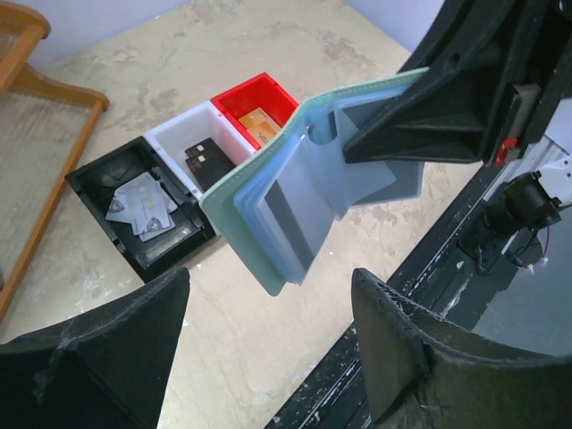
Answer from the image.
How far is the spot at column 324, row 43 from where the picture was taken?
Options: 53.0cm | 35.8cm | 78.3cm
-> 78.3cm
If I'm looking through this camera, how far away is the spot at column 334, row 147?
Options: 5.3cm | 2.7cm | 10.7cm | 21.5cm
-> 21.5cm
Let me know the depth of the spot at column 42, row 341.
Options: 4.8cm | 7.0cm | 3.3cm
-> 7.0cm
Is the spot at column 330, row 375 nearer to the camera than the spot at column 375, row 113, or the other way round?
Options: the spot at column 330, row 375 | the spot at column 375, row 113
-> the spot at column 375, row 113
